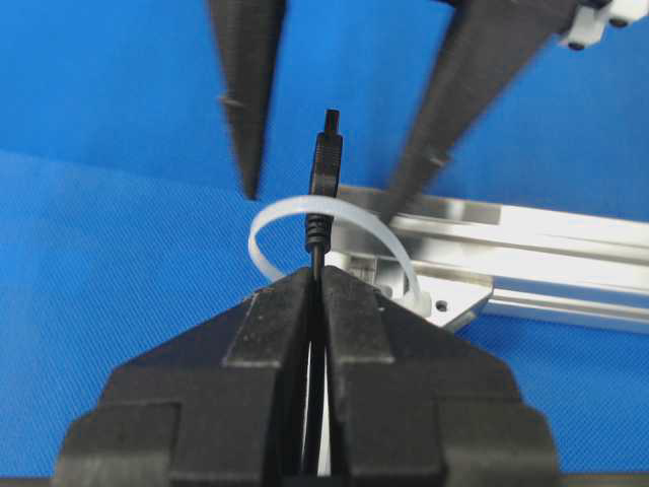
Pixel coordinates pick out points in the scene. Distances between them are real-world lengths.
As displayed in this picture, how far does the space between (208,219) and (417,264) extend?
85 millimetres

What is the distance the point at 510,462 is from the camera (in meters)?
0.07

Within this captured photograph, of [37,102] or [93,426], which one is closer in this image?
[93,426]

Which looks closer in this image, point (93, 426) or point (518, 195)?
point (93, 426)

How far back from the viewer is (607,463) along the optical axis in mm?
208

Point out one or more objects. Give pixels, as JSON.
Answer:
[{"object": "wire", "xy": [325, 172]}]

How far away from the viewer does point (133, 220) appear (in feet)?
0.81

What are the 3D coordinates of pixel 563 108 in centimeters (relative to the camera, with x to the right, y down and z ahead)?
(10.8, -6.4, 29.4)

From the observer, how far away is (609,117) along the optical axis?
29.2 cm

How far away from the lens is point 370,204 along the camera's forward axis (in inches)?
8.50

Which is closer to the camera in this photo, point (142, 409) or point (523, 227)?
point (142, 409)

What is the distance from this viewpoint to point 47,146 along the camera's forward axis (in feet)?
0.87

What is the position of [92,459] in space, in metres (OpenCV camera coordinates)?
(-0.026, 0.024, 0.075)

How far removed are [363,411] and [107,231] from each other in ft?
0.61

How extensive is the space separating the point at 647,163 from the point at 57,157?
243mm

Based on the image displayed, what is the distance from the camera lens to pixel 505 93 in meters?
0.30

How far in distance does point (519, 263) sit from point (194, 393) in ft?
0.49

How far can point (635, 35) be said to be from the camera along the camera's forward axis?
323 millimetres
